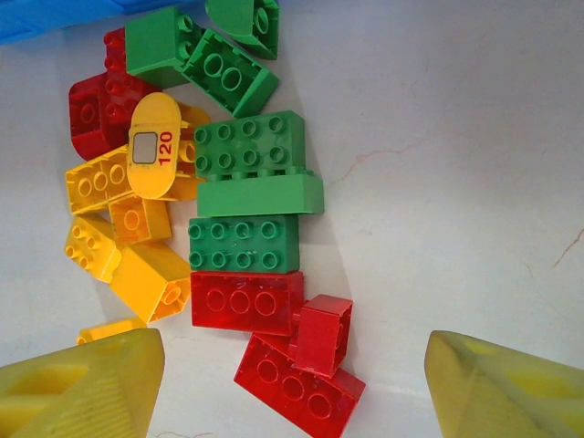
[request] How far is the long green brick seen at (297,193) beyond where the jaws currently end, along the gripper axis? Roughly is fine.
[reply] Roughly 93 millimeters
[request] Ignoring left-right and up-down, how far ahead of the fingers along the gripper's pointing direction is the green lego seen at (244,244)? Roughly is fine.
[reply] Roughly 103 millimeters
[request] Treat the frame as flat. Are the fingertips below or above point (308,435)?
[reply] Above
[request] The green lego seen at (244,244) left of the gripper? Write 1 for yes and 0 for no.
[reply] 1
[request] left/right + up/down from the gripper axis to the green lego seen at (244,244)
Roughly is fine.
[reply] Left: 28 millimeters and down: 30 millimeters
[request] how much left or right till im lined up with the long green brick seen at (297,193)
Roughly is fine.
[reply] 1 millimeter to the right
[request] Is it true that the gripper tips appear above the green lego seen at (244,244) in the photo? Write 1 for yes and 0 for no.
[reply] 0
